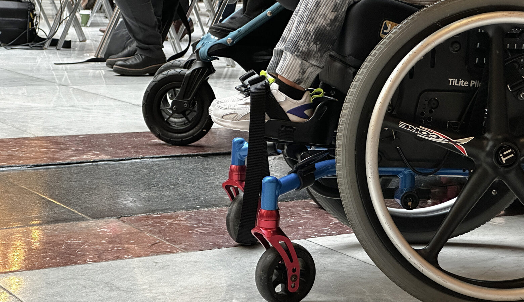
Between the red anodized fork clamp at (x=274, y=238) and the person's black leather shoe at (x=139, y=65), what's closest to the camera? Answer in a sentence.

In the comparison between the red anodized fork clamp at (x=274, y=238) and the person's black leather shoe at (x=139, y=65), the closer to the camera is the red anodized fork clamp.

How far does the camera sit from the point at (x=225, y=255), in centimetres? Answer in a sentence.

The range from the camera to the point at (x=225, y=255) is 186 cm.

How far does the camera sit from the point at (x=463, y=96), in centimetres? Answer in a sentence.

From the viewpoint of this photo, the point at (x=463, y=96) is 160 cm away.

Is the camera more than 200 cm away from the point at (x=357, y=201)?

No

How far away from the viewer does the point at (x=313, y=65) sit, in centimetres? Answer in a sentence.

Seen from the camera, the point at (x=313, y=65) lies at a depth of 166 cm.

